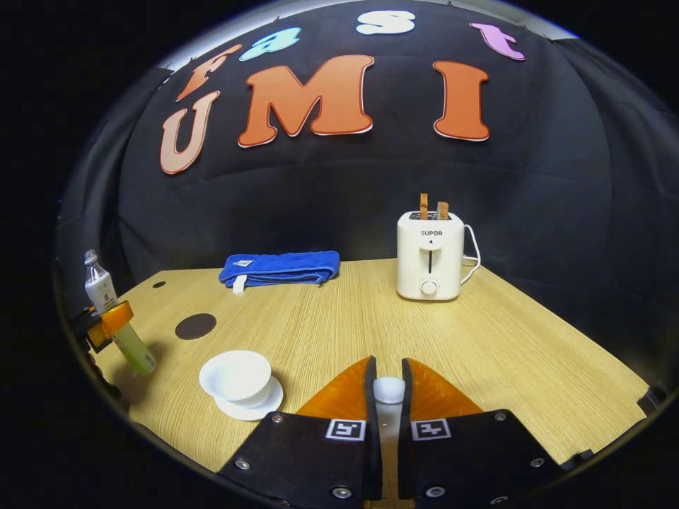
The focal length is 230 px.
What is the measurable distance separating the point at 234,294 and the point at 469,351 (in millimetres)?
558

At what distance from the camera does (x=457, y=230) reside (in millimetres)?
359

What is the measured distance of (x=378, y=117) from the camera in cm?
50.9

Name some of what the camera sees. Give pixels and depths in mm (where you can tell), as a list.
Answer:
- folded blue towel (279, 268): 645 mm
- wooden table (511, 353): 215 mm
- dark round coaster (195, 326)
- teacup (237, 375): 186 mm
- white toaster (430, 256): 386 mm
- bottle (100, 286)

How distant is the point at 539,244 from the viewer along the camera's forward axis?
490 millimetres

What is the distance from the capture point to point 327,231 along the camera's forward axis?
0.692 m

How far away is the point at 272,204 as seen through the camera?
66.5 cm

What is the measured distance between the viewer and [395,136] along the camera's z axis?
1.737 feet

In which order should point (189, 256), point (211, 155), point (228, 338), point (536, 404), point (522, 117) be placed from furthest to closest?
point (189, 256), point (211, 155), point (522, 117), point (228, 338), point (536, 404)

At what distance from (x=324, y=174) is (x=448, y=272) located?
448 millimetres

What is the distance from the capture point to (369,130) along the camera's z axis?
1.744ft

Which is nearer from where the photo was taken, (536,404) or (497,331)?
(536,404)

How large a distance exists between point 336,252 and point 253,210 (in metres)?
0.309

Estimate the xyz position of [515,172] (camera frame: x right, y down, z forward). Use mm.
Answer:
(514, -295, 492)

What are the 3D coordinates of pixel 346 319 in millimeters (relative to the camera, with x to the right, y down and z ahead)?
(9, 134, 402)

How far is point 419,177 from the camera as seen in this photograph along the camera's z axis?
0.573m

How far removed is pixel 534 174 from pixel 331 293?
708mm

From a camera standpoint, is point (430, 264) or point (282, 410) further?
point (430, 264)
